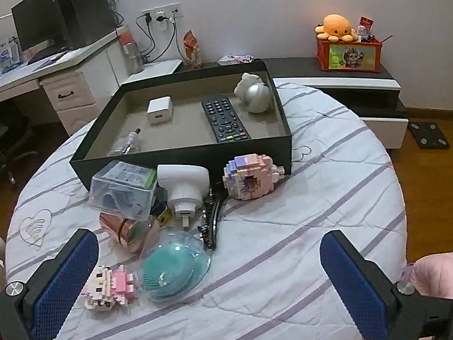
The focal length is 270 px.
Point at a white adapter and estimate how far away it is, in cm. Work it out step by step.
Position in the image: (187, 184)
Edges: (183, 164), (183, 226)
Span in pixels = 226 - 164 = 62 px
True span ≈ 6.4 cm
Distance = focal length · true span / span in pixels = 270 · 6.4 / 62 = 27.9 cm
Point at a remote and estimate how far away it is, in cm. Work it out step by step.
Position in the image: (225, 123)
Edges: (210, 125), (236, 114)
Span in pixels = √((236 - 210)² + (125 - 114)²) = 28 px
True span ≈ 4.3 cm
Distance = focal length · true span / span in pixels = 270 · 4.3 / 28 = 41.5 cm
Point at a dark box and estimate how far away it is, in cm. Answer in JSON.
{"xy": [184, 139], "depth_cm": 39.8}
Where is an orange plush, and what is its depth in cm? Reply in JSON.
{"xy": [335, 28], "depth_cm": 104.6}
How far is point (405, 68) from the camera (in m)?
1.22
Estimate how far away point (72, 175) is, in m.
0.39
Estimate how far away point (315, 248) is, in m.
0.22
